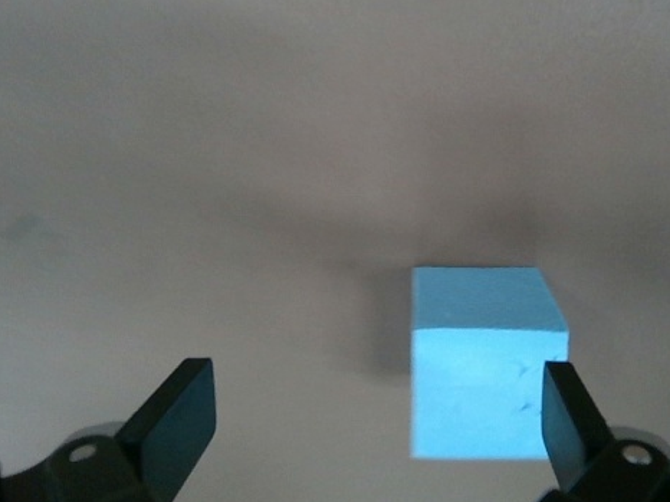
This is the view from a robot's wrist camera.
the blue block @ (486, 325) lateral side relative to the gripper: right
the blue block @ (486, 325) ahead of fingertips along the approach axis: 4 cm
